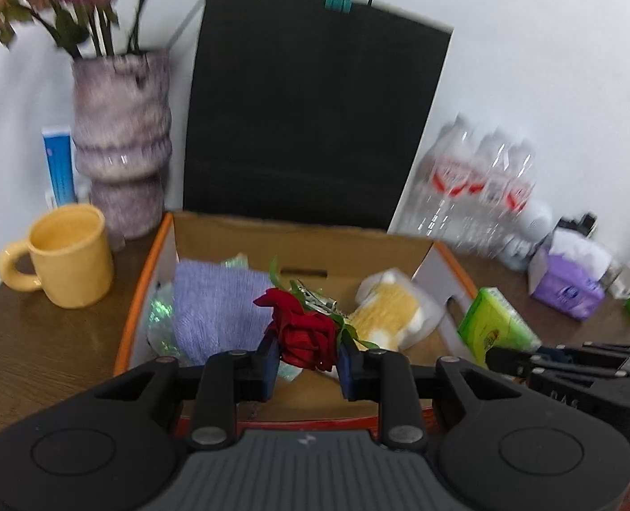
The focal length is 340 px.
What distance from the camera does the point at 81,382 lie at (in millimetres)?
233

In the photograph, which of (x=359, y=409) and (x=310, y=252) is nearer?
(x=359, y=409)

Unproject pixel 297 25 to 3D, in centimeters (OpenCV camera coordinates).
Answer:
(-1.5, -22.5, 27.0)

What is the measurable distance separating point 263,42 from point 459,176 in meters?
0.337

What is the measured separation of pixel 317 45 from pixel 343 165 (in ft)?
0.447

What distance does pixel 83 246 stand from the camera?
0.270 metres

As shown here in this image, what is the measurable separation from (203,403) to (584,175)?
0.791m

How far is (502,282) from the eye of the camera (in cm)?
51.5

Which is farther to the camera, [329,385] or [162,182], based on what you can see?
[162,182]

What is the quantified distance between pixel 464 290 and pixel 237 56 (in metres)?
0.349

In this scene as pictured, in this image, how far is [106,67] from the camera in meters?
0.256

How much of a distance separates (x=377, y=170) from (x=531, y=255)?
41.7 centimetres

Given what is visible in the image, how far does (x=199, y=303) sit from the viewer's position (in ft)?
0.836

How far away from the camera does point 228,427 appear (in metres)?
0.062

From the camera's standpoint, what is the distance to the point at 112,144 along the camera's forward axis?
30.9 cm

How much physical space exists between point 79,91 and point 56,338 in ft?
0.882

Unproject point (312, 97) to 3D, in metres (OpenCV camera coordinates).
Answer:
(-0.002, -0.161, 0.315)

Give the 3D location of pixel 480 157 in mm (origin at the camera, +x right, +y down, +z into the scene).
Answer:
(269, -159, 481)

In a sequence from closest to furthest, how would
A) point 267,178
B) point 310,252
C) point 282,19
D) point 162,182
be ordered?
1. point 282,19
2. point 267,178
3. point 310,252
4. point 162,182

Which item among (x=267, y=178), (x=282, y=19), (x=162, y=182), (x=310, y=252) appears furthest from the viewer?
(x=162, y=182)

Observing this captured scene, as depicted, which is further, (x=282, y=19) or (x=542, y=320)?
(x=542, y=320)

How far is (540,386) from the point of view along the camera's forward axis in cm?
14.2

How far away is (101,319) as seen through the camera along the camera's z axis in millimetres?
295
